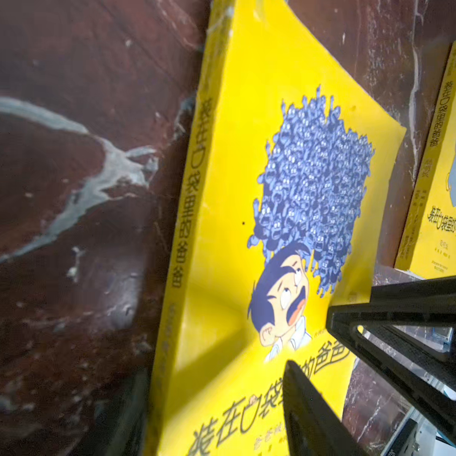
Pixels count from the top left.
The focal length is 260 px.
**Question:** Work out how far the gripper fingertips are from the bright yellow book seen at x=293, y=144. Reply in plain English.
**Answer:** About 0.090 m from the bright yellow book seen at x=293, y=144.

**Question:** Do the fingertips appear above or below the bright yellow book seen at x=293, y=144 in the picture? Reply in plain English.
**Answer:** The fingertips appear below the bright yellow book seen at x=293, y=144 in the picture.

